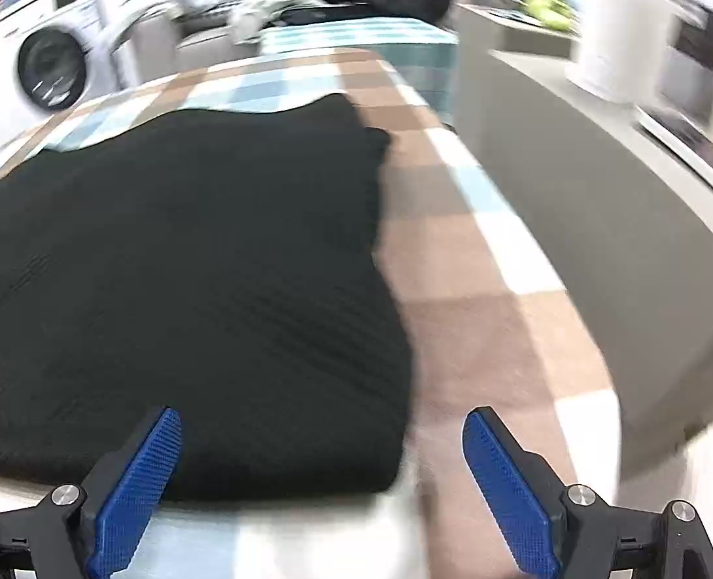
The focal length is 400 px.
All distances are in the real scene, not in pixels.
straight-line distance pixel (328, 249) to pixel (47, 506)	0.16 meters.
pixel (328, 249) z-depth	0.19 meters.
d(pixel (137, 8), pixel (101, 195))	1.64 meters.
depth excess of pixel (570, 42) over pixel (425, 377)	0.42 meters.
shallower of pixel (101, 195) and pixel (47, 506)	Pixel (47, 506).
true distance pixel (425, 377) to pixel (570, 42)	0.77 meters.
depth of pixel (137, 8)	1.19 meters.
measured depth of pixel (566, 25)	0.59 meters.
